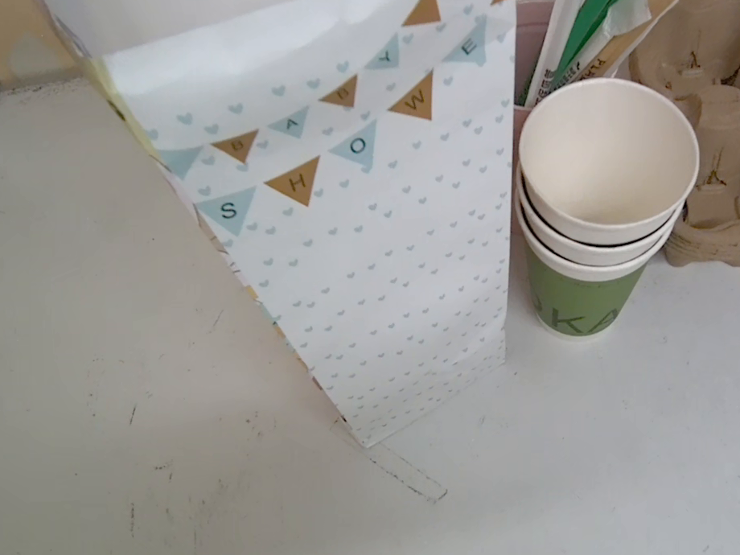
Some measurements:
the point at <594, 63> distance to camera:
27 cm.
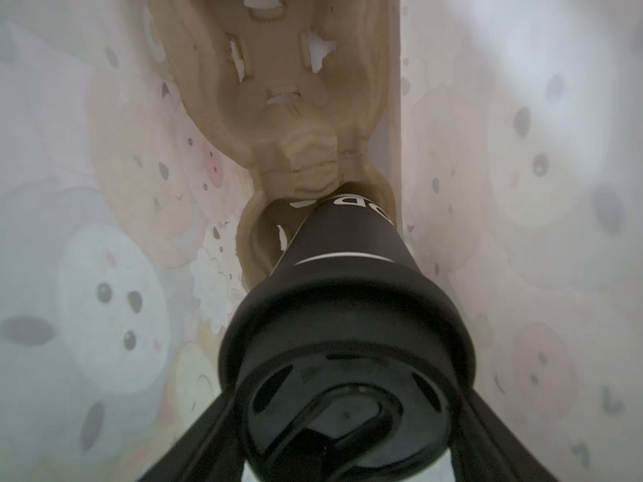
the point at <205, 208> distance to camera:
15 cm.
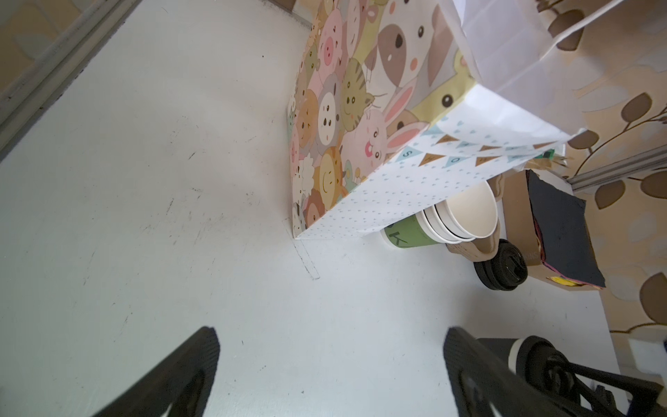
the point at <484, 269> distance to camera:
43 cm.
